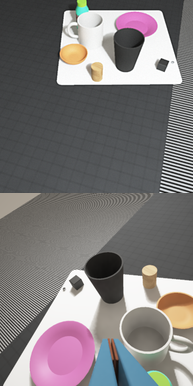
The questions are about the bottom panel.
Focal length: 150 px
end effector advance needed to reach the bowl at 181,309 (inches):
8.6
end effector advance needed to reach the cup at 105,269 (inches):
11.0
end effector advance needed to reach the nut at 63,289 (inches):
14.2
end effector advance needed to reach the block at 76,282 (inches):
12.8
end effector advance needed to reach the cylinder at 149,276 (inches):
9.7
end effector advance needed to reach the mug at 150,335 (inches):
7.8
